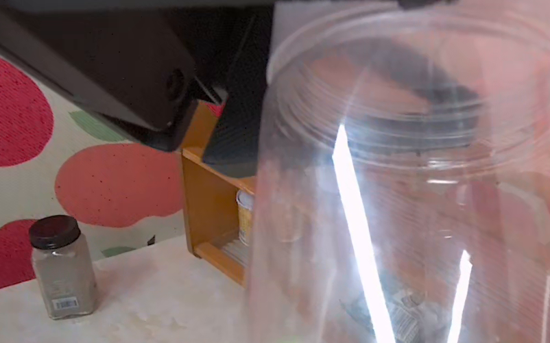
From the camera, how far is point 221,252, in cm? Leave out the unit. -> 68.0
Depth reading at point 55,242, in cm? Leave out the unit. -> 58.0
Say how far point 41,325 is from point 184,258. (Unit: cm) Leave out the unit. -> 16.6
